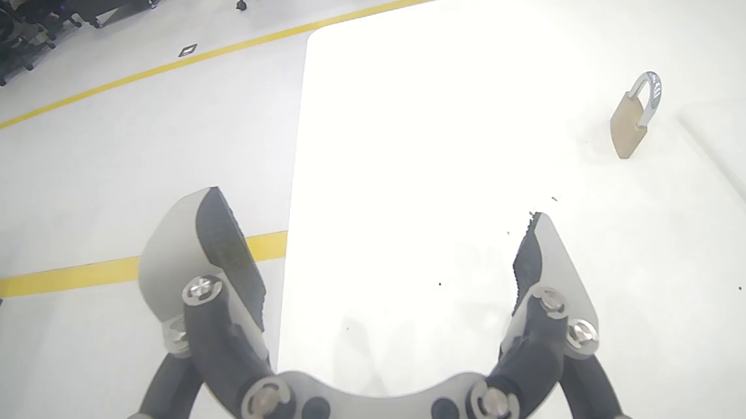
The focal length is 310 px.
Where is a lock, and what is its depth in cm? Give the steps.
Position in the image: (629, 129)
Edges: (615, 150), (656, 73)
Size in pixels = √((656 − 615)² + (150 − 73)²) = 87 px
Actual size ≈ 6.5 cm
Distance from the camera = focal length × actual size ÷ size in pixels = 310 × 6.5 ÷ 87 = 23.2 cm
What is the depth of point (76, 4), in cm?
279.3
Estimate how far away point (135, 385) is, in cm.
91.9
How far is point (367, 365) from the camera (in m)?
0.213
